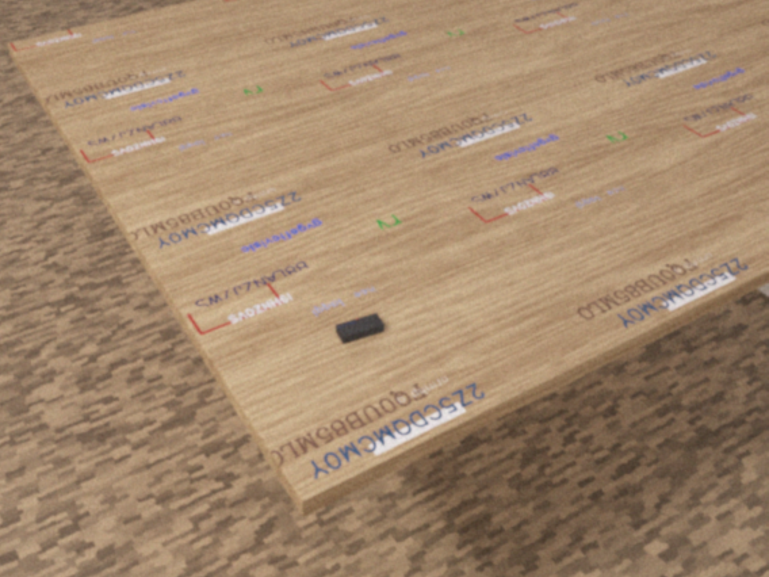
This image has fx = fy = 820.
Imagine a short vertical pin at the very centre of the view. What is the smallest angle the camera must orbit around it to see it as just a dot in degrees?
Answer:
48
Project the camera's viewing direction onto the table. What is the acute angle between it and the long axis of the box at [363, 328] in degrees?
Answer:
63
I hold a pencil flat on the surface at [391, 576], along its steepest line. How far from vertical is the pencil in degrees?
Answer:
90
